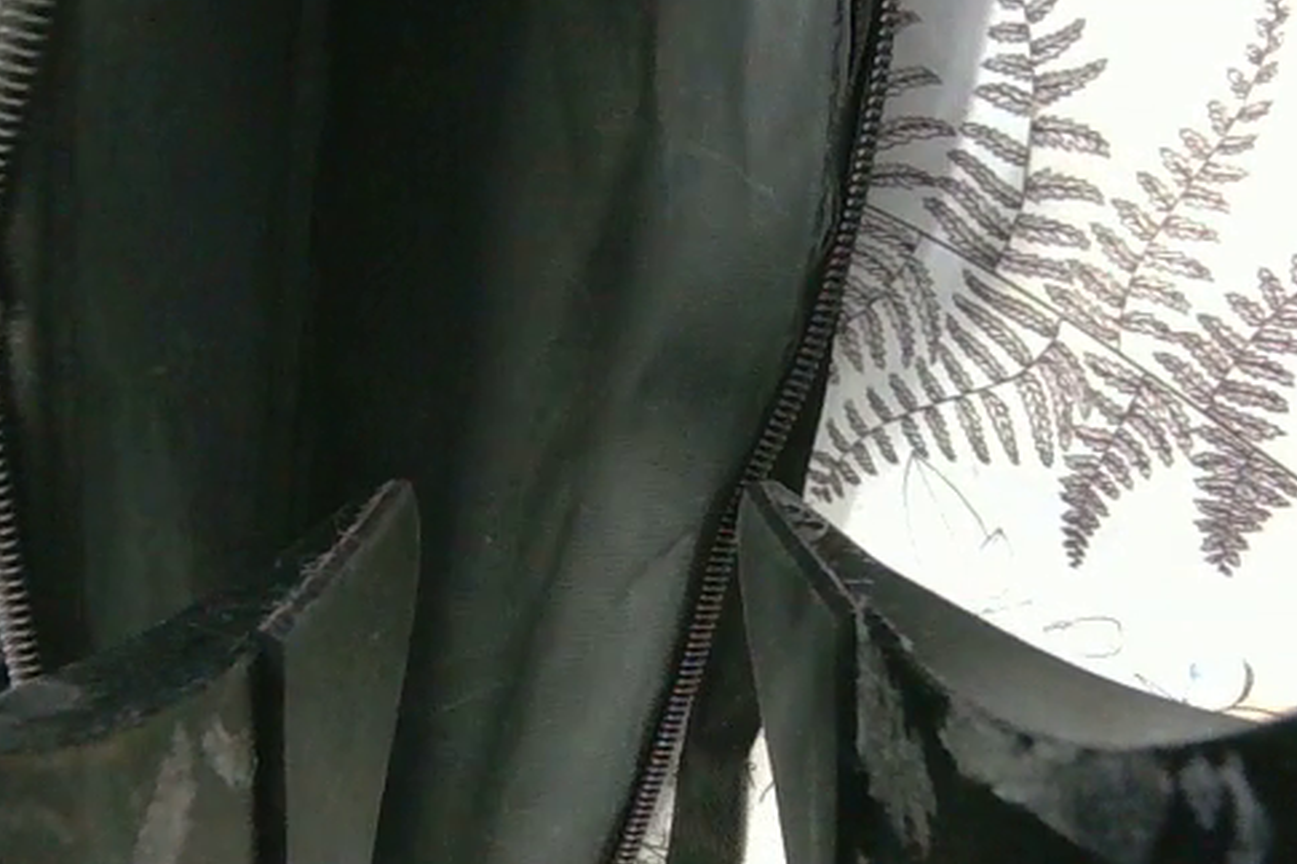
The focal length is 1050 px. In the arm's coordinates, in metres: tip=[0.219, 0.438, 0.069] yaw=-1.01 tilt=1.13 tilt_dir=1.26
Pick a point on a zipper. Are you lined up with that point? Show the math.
Zipper: pixel (795, 397)
Where the gripper would land if it went straight down: (792, 472)
Gap right in the image ~ 0.005 m
Gap up in the image ~ 0.014 m
Image right, in the arm's axes = (cos(yaw), sin(yaw)) = (cos(-1.01), sin(-1.01)) = (0.532, -0.847)
Image up, in the arm's axes = (-sin(yaw), cos(yaw)) = (0.847, 0.532)
Move = gap right * image right + gap up * image up = 0.005 * (0.532, -0.847) + 0.014 * (0.847, 0.532) = (0.015, 0.003) m
New position = tip + move = (0.219, 0.438) + (0.015, 0.003) = (0.234, 0.441) m
Distance to move = sqrt(0.015**2 + 0.003**2) = 0.015 m
Lined up (within 0.02 m)? 0.015 < 0.02, so yes
